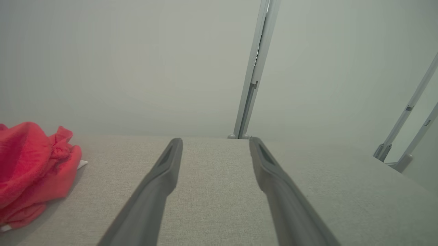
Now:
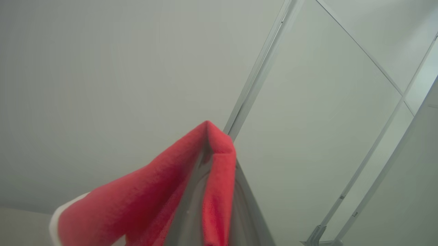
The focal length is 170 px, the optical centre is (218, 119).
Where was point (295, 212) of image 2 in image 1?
[352, 132]
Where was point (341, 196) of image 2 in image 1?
[408, 108]
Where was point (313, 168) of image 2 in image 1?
[365, 80]
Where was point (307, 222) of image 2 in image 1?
[369, 142]
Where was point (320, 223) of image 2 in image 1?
[383, 142]
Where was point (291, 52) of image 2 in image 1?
out of view
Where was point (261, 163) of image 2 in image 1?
[301, 84]
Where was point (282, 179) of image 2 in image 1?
[329, 98]
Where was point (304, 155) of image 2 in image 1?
[351, 66]
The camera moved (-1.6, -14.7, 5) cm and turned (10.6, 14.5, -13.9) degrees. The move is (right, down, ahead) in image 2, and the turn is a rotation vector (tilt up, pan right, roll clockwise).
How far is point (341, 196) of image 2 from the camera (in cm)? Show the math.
Match in image 1: (408, 108)
Lens distortion: too large to triangulate
Estimated depth ≈ 107.4 cm
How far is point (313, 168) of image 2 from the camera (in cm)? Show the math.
Match in image 1: (365, 80)
Lens distortion: too large to triangulate
Estimated depth ≈ 91.3 cm
